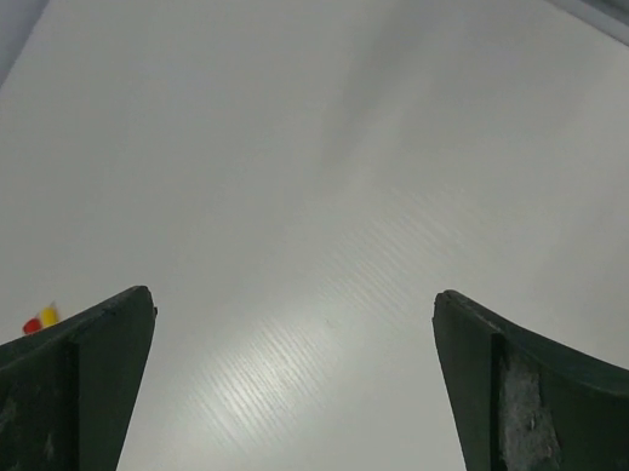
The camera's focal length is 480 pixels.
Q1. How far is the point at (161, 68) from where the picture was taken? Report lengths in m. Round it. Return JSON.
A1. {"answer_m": 0.42}

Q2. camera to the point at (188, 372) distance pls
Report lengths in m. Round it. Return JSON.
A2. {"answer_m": 0.38}

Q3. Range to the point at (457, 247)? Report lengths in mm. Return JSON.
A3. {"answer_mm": 298}

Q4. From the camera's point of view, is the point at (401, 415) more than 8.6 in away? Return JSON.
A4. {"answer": true}

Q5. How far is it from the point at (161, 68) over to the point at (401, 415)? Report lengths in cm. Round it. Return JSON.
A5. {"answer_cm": 35}

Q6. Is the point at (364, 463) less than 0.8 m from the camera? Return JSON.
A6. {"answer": true}

